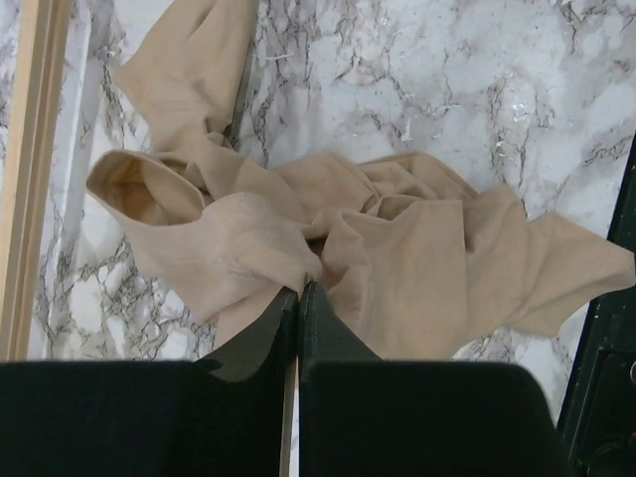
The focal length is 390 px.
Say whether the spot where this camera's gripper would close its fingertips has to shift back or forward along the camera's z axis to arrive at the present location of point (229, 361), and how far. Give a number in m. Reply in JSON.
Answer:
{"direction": "back", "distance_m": 0.073}

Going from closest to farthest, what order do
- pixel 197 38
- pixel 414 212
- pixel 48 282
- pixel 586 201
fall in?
pixel 414 212 < pixel 586 201 < pixel 197 38 < pixel 48 282

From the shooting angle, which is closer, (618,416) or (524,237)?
(524,237)

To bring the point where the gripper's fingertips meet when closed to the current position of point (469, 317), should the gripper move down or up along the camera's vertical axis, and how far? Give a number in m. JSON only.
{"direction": "down", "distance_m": 0.039}

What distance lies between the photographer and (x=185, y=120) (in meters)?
0.305

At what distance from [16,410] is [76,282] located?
42.8cm

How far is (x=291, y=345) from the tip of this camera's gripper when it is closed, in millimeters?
60

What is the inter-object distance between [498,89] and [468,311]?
0.184 m

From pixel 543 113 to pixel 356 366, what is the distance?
0.355 m

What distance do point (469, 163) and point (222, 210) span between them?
24.6cm

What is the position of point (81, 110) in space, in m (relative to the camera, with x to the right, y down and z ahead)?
(-0.237, -0.131, 0.381)

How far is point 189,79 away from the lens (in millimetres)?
332

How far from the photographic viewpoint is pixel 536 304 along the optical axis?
307 millimetres

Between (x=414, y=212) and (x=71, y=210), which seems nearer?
(x=414, y=212)

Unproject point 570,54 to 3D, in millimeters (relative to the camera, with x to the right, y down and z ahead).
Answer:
(201, -153, 311)

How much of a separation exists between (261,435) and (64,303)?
42.7cm

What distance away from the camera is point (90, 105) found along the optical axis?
0.379 meters

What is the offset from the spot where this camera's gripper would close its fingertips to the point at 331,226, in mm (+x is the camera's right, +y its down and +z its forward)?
(15, -32, 146)

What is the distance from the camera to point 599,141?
0.311 m

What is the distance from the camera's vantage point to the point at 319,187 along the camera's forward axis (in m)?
0.315

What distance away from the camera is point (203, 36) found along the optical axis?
0.338m

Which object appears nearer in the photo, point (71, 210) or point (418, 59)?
point (418, 59)

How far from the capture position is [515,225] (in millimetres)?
289

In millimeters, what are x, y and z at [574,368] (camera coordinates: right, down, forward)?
(213, 105, 324)

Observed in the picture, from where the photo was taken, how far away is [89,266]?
1.279 feet

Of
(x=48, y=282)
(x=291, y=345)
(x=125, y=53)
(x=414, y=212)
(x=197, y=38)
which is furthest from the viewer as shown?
(x=48, y=282)

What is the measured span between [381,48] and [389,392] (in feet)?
1.163
